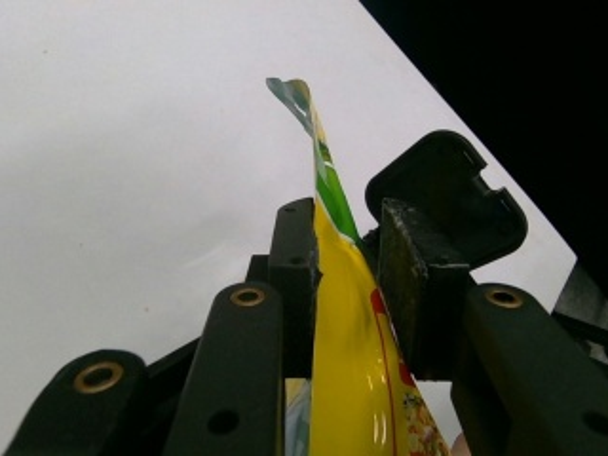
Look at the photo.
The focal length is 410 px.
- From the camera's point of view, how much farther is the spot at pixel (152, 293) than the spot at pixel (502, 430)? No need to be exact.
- About 203 millimetres.
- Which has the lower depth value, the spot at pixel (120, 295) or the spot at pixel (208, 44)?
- The nearer one is the spot at pixel (120, 295).
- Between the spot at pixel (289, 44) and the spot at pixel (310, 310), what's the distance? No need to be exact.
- Roughly 378 millimetres in a straight line.
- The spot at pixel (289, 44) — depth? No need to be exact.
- That's 404 millimetres.
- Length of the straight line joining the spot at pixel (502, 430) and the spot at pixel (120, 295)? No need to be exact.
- About 244 millimetres.
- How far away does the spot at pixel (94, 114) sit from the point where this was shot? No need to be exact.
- Looks like 295 millimetres.
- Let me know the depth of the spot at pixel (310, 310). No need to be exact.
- It's 82 millimetres away.
